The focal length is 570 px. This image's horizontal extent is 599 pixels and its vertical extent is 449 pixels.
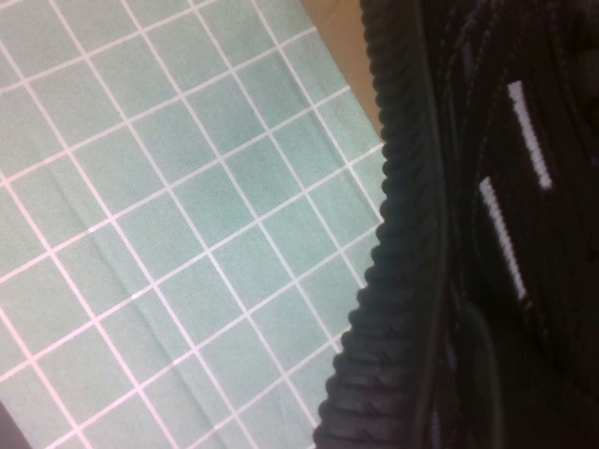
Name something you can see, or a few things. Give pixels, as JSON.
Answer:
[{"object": "ribbed sole", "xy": [388, 281]}]

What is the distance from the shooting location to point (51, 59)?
0.349 m

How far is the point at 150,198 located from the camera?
359 mm

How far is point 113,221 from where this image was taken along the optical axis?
0.349 metres

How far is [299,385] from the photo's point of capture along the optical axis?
381 millimetres

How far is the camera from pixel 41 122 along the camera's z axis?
0.342 meters

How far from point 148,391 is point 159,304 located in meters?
0.054

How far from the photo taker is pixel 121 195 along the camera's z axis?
13.87 inches

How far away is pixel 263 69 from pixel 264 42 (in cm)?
2.0

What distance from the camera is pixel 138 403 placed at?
0.351m

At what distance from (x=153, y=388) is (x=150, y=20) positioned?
24.2cm

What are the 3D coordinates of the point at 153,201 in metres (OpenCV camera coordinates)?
(-0.091, -0.022, 0.360)

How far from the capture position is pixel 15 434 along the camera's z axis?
322 millimetres

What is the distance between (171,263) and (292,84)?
0.154 meters

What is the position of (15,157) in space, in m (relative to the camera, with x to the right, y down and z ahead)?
(-0.165, -0.046, 0.336)
